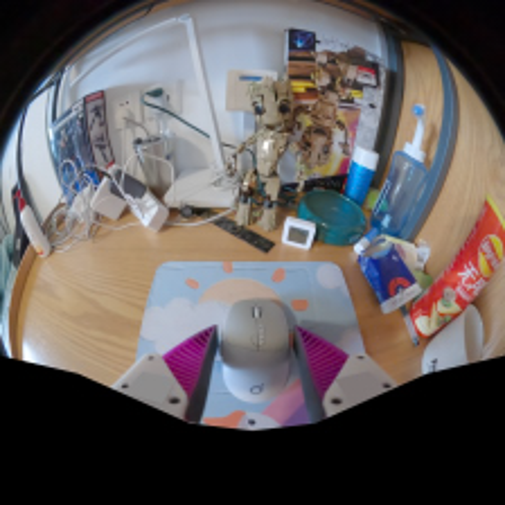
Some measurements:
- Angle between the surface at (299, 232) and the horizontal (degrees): 89 degrees
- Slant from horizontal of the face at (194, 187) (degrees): 3 degrees
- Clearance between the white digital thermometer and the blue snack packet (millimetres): 75 mm
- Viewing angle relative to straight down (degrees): 42 degrees
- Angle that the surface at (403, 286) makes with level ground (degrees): 14 degrees
